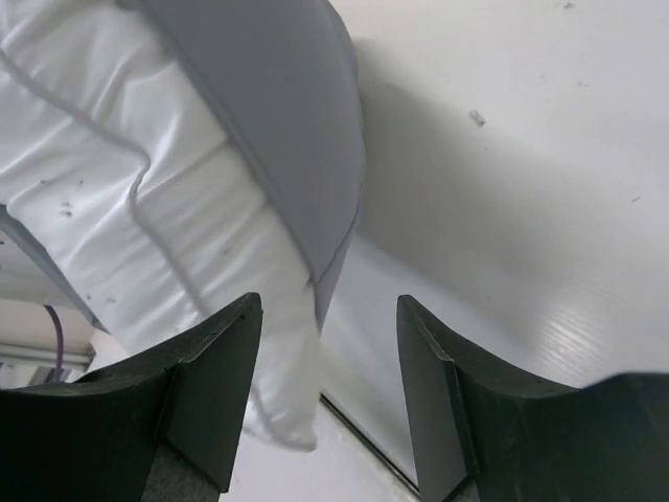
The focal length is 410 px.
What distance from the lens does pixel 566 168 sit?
0.42m

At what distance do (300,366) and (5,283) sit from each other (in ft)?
1.54

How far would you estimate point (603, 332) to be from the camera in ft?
1.16

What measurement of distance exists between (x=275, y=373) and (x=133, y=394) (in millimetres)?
124

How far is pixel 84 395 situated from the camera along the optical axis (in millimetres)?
50

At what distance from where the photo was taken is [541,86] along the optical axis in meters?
0.46

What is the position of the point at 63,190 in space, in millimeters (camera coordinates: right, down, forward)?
(-109, -22, 158)

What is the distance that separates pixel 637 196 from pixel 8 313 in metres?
1.00

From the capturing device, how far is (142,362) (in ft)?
0.27

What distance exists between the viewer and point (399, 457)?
42.0 cm

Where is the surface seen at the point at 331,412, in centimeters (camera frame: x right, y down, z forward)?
(-1.4, 19.2, 47.7)

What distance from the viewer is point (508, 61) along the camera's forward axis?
498mm

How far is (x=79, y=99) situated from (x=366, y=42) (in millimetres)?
612

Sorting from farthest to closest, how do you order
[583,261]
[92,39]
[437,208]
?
[437,208], [583,261], [92,39]

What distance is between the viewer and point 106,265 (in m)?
0.17

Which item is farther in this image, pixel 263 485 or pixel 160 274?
pixel 263 485

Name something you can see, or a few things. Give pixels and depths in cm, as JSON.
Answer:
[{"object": "pillow", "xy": [115, 220], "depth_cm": 15.5}]

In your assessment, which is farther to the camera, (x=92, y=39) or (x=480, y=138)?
(x=480, y=138)
